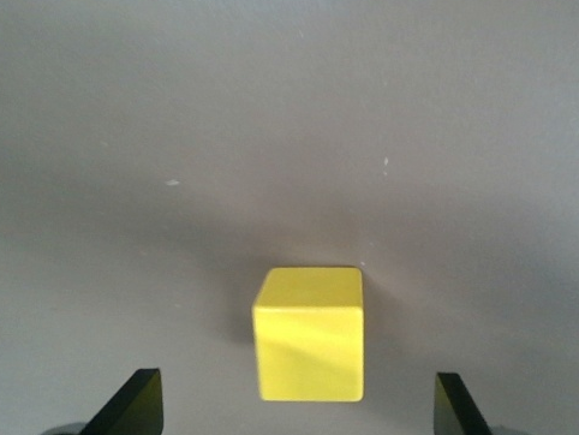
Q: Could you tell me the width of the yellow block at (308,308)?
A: Looks like 0.050 m.
